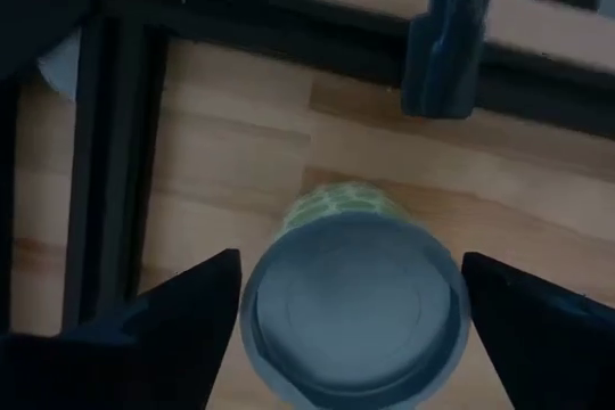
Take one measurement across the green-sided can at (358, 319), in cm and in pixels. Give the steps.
Actual size ≈ 6.0 cm
Edge pixels: (272, 244), (438, 388)
Apparent size = √((438 - 272)² + (388 - 244)²) = 220 px
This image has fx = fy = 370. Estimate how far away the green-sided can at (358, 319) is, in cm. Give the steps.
Distance from the camera = focal length · actual size / apparent size = 370 · 6.0 / 220 = 10.1 cm
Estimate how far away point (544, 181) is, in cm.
14.3
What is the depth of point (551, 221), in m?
0.147
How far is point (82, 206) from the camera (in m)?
0.135
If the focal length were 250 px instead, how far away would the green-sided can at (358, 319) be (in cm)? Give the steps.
Distance from the camera = focal length · actual size / apparent size = 250 · 6.0 / 220 = 6.8 cm
